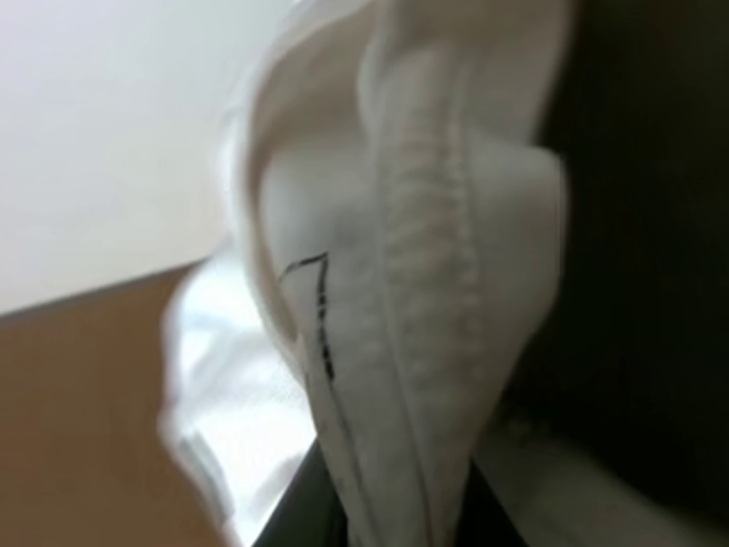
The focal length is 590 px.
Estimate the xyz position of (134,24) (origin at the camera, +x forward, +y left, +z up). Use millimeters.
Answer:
(252, 99, 108)

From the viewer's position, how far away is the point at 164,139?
1.084 feet

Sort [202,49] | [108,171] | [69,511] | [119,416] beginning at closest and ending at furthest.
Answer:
[202,49], [108,171], [69,511], [119,416]

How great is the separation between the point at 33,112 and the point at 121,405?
236mm

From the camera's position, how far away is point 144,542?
0.41m

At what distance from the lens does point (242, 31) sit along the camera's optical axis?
279mm

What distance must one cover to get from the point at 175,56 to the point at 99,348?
10.13 inches

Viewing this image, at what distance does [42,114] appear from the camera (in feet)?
0.92

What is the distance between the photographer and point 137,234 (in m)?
0.41

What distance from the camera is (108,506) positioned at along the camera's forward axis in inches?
16.09

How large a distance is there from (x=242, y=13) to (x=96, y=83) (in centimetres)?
7.6

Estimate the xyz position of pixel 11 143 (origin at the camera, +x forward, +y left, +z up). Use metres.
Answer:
(0.290, 0.173, 0.064)

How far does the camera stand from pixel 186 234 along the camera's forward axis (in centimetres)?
43.9

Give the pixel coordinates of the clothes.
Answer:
(405, 272)

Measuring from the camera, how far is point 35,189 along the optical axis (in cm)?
32.8

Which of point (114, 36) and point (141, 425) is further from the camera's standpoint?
point (141, 425)

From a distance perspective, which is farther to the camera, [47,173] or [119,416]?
[119,416]

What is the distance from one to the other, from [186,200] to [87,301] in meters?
0.13
